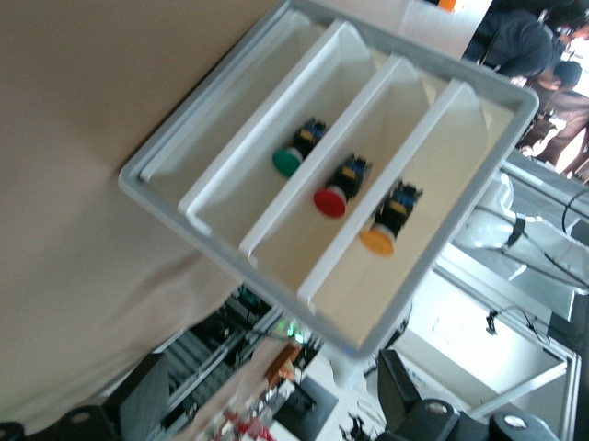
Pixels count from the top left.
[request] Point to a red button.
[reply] [329, 200]
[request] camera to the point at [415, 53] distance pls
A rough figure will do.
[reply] About 0.35m from the camera.
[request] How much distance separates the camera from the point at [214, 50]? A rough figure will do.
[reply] 0.36m, roughly.
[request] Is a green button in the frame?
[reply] Yes.
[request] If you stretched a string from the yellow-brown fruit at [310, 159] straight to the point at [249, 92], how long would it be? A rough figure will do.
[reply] I can't spot any yellow-brown fruit.
